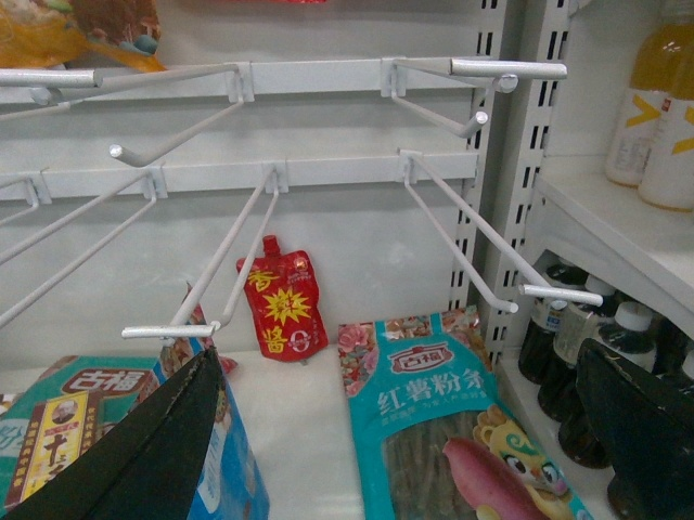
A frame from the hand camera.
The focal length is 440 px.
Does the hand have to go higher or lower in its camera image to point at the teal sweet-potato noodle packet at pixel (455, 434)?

down

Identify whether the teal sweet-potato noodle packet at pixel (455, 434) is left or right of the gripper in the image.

right

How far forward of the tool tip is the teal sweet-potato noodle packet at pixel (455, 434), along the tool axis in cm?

21.2 centimetres

